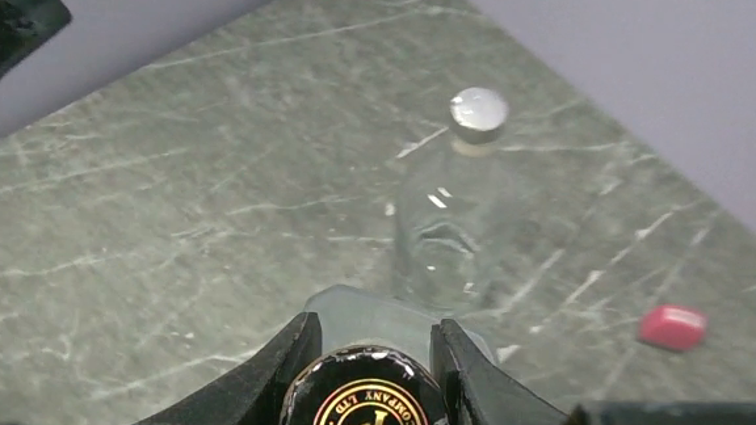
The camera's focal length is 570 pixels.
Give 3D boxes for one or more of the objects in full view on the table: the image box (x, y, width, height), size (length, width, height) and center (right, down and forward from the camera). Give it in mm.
1. small red object: [639, 304, 68, 48], [43, 24, 52], [253, 102, 478] mm

